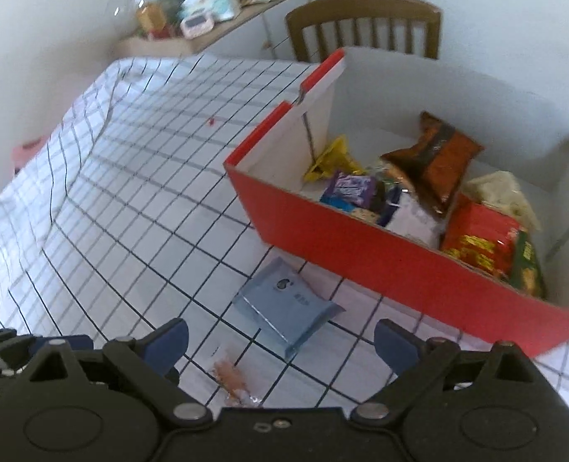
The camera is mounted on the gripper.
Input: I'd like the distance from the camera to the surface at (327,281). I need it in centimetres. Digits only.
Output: 26.8
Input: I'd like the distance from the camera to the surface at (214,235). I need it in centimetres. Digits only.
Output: 32.5
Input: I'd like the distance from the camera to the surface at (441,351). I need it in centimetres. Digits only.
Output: 7.6
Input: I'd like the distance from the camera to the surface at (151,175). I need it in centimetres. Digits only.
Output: 41.2
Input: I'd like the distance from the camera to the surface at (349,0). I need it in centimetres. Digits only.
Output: 67.3
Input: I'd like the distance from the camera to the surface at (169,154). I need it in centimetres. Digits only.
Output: 42.8
